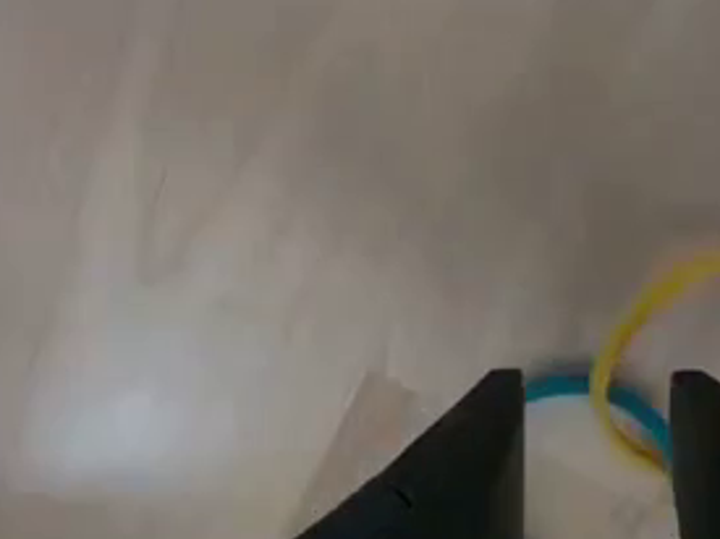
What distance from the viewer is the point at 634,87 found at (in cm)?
9.9

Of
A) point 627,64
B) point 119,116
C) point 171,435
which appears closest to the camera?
point 627,64

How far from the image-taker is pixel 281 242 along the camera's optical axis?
0.121 m

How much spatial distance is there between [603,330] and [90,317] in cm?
7.6

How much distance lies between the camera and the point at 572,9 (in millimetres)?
97

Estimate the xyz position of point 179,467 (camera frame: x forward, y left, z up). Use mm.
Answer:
(143, 28, -32)

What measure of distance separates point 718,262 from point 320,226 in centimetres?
5.3

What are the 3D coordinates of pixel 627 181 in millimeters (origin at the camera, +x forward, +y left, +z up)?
(104, -34, 11)

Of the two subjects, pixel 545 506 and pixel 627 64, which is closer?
pixel 627 64

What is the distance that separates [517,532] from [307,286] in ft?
0.157

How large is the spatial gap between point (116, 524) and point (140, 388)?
30 mm

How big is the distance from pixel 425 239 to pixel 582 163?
2.4 centimetres

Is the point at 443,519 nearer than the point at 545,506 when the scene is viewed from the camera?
Yes

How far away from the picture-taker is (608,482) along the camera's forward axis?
0.123 m

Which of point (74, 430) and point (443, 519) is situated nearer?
point (443, 519)

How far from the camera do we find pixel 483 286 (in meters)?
0.115

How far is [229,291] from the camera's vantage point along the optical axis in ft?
0.415

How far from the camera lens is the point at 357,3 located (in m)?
0.104

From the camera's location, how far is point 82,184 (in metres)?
0.125

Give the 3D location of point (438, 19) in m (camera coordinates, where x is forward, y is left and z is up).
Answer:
(0.102, -0.010, 0.030)

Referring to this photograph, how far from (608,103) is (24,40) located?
7.6cm

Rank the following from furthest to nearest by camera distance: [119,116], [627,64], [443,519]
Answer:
[119,116]
[627,64]
[443,519]

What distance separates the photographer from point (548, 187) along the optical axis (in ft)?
0.350
